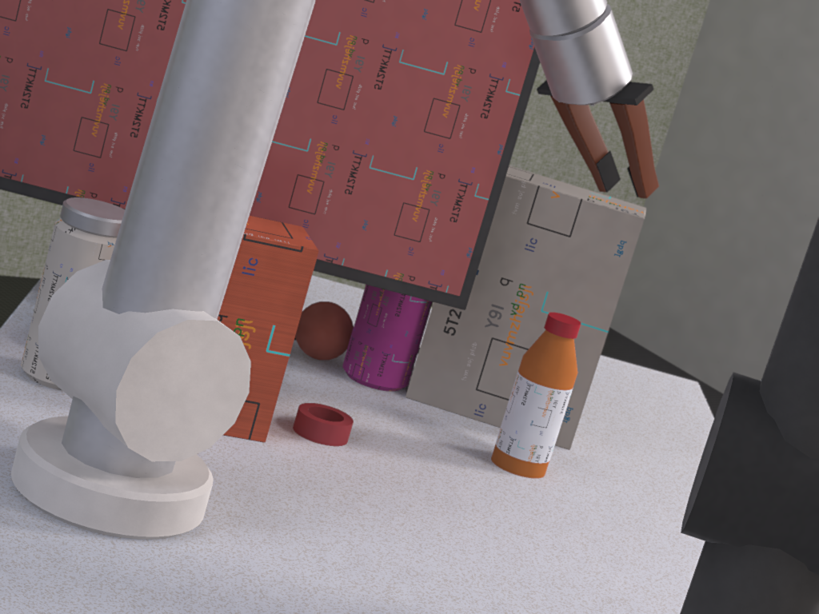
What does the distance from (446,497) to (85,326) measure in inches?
15.40

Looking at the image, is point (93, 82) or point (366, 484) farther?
point (93, 82)

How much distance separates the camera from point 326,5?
1682mm

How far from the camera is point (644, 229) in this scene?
5529 mm

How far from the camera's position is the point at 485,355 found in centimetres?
181.2

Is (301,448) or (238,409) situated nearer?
(238,409)

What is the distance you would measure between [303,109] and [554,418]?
0.349 metres

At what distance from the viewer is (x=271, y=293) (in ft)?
5.138

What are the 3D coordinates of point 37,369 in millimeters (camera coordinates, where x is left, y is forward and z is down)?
(303, 1583, 51)

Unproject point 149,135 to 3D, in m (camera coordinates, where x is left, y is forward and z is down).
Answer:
(0.178, 1.331, -0.117)

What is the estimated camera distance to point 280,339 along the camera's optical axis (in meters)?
1.581

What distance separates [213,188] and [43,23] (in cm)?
43.9

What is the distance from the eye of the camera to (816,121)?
5.059 metres

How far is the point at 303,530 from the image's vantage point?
4.755ft

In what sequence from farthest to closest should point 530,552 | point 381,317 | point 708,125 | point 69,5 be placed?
point 708,125
point 381,317
point 69,5
point 530,552

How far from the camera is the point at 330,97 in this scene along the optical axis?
170.4 cm

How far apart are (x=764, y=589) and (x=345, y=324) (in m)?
0.706
